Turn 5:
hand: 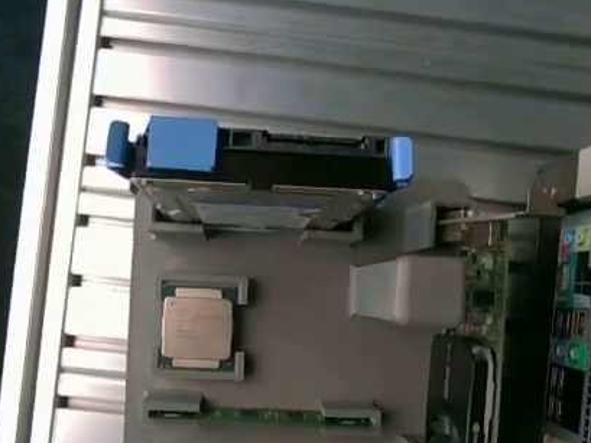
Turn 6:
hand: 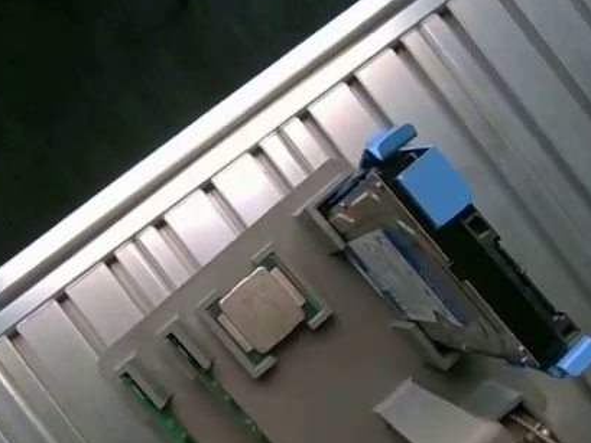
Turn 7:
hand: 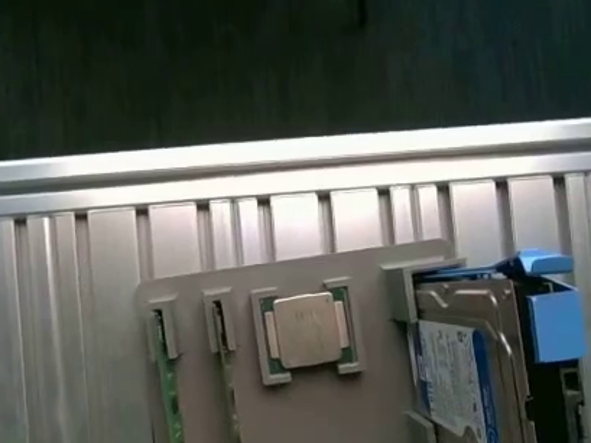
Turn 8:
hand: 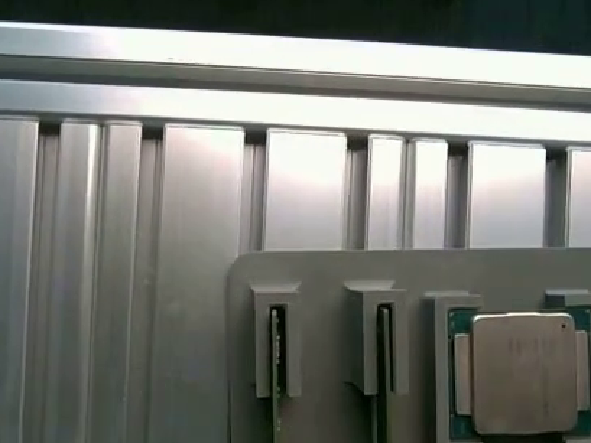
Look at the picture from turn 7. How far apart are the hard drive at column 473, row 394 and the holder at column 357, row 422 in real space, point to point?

About 110 mm.

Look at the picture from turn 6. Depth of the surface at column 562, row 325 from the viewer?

The depth is 227 mm.

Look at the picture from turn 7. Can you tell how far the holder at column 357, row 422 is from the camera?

358 mm.

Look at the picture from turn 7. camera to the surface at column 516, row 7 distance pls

1380 mm or so.

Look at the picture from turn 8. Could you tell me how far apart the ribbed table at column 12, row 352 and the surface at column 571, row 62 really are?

About 247 mm.

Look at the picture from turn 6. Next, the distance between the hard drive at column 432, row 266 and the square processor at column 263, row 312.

Roughly 136 mm in a straight line.

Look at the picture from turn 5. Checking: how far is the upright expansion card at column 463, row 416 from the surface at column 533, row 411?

approx 94 mm

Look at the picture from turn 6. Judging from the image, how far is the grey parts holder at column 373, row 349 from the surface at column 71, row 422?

My estimate is 202 mm.

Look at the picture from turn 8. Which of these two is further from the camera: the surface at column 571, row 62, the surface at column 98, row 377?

The surface at column 571, row 62, I'd say.

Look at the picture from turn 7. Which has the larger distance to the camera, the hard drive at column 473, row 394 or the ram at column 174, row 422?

Farther: the ram

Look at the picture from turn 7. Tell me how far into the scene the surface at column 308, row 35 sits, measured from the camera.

1305 mm.

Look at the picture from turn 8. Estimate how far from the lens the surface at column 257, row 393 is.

Looks like 184 mm.

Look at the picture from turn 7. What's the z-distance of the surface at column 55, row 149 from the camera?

About 1200 mm from the camera.

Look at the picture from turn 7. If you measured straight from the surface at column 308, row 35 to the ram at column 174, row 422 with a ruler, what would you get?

Just about 1115 mm.

